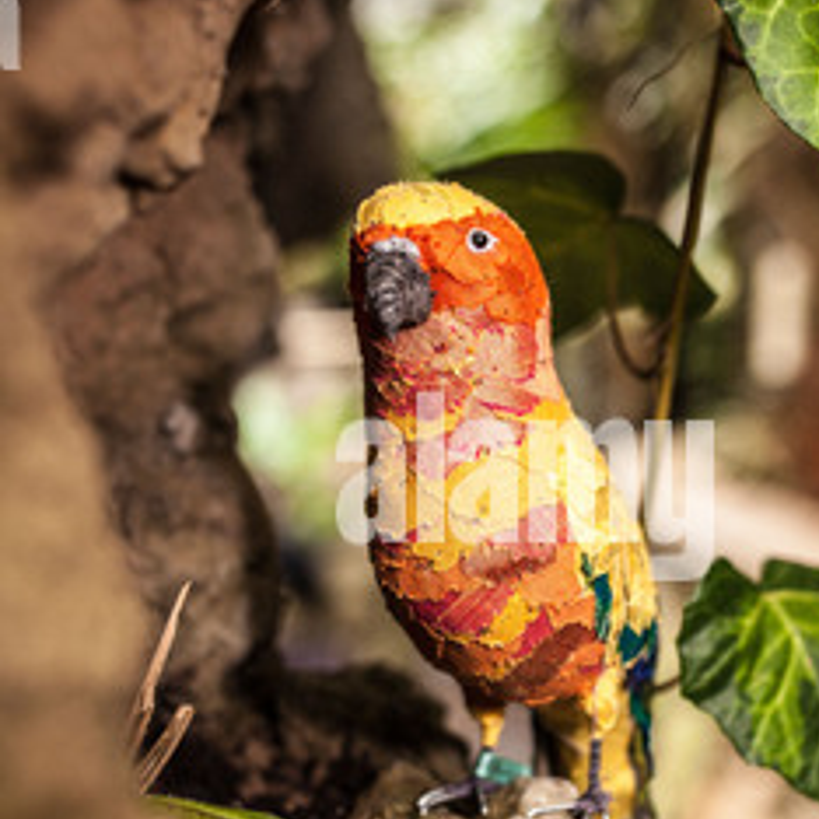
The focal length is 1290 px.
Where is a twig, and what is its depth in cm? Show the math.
Location: (152, 705)
Edge pixels: (145, 789), (187, 582)
Size in pixels = √((187 − 145)² + (789 − 582)²) = 211 px
Physical size ≈ 5.4 cm
Depth = focal length × physical size / size in pixels = 1290 × 5.4 / 211 = 33.0 cm
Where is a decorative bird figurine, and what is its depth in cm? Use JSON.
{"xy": [512, 540], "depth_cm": 31.6}
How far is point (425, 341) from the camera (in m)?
0.31
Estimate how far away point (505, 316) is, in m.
0.32
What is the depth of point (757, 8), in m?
0.30
